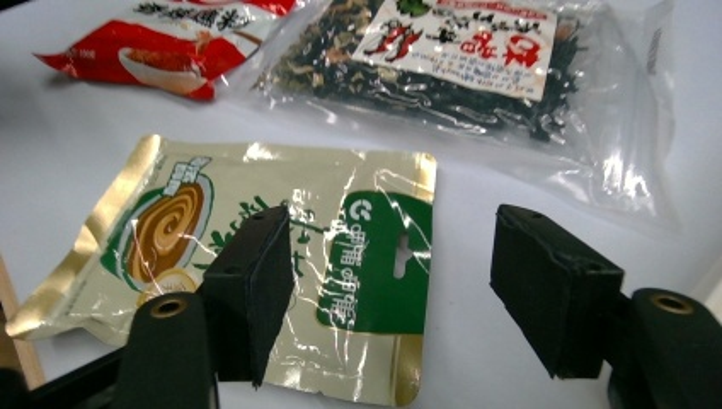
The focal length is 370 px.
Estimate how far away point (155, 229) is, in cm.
19.3
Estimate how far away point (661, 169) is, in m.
0.200
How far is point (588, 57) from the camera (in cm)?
23.6
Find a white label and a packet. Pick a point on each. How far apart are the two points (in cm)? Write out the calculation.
White label: at (474, 43), depth ≈ 24.2 cm
Packet: at (184, 193), depth ≈ 20.7 cm
Offset in the image plane ≈ 19.9 cm
Depth offset = 24.2 − 20.7 = 3.5 cm
Distance = √(offset in the image plane² + depth offset²) = √(19.9² + 3.5²) = 20.2 cm
